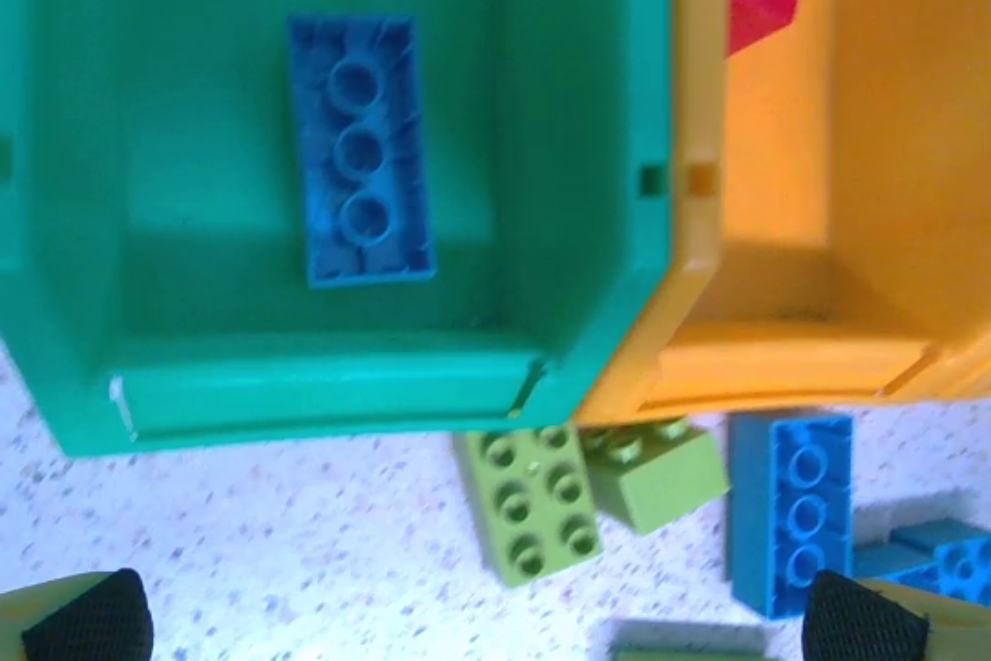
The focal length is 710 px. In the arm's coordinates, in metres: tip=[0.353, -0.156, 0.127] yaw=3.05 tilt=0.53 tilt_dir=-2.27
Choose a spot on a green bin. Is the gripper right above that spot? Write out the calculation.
Green bin: pixel (48, 280)
Where the gripper would land: (349, 455)
Offset right in the picture ≈ -0.059 m
Offset up in the picture ≈ 0.045 m
Picture right, in the arm's axes = (cos(yaw), sin(yaw)) = (cos(3.05), sin(3.05)) = (-0.996, 0.091)
Picture up, in the arm's axes = (-sin(yaw), cos(yaw)) = (-0.091, -0.996)
Move = offset right × picture right + offset up × picture up = -0.059 × (-0.996, 0.091) + 0.045 × (-0.091, -0.996) = (0.055, -0.050) m
Goal = tip + move = (0.353, -0.156) + (0.055, -0.050) = (0.408, -0.206) m
Length of the move = √(0.055² + (-0.050)²) = 0.074 m
Lined up (within 0.02 m)? 0.074 ≥ 0.02, so no
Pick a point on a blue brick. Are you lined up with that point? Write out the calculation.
Blue brick: pixel (791, 506)
Where the gripper would land: (349, 455)
Offset right in the picture ≈ 0.133 m
Offset up in the picture ≈ -0.019 m
Picture right, in the arm's axes = (cos(yaw), sin(yaw)) = (cos(3.05), sin(3.05)) = (-0.996, 0.091)
Picture up, in the arm's axes = (-sin(yaw), cos(yaw)) = (-0.091, -0.996)
Move = offset right × picture right + offset up × picture up = 0.133 × (-0.996, 0.091) + (-0.019) × (-0.091, -0.996) = (-0.131, 0.031) m
Goal = tip + move = (0.353, -0.156) + (-0.131, 0.031) = (0.222, -0.125) m
Length of the move = √((-0.131)² + 0.031²) = 0.135 m
Lined up (within 0.02 m)? 0.135 ≥ 0.02, so no
